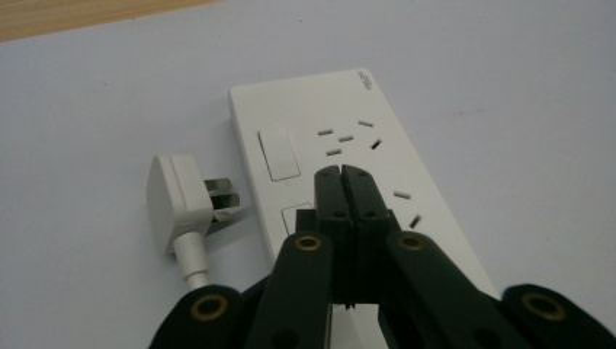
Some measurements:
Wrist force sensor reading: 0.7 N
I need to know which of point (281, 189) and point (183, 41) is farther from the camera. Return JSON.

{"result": "point (183, 41)"}

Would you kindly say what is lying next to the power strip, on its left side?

A plug with metal prongs is lying next to the power strip on its left.

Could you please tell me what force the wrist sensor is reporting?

The wrist force sensor is reporting 0.7 N.

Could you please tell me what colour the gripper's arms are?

Mostly black

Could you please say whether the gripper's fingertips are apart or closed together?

Closed together

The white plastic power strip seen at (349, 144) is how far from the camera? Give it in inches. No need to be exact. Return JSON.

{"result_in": 6}

